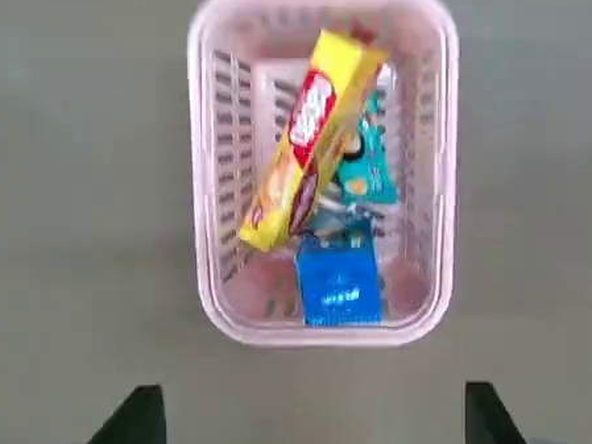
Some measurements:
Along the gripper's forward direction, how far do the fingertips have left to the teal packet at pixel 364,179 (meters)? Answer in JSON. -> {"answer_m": 0.354}
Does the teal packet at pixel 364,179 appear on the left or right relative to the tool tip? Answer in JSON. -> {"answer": "right"}
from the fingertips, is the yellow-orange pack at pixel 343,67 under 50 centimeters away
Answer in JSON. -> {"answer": true}
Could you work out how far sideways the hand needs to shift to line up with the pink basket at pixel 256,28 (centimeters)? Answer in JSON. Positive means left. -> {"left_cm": 7.0}
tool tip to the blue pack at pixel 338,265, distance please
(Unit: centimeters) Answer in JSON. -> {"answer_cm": 21.5}
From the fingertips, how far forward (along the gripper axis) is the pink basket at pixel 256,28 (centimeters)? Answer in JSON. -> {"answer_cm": 30.1}
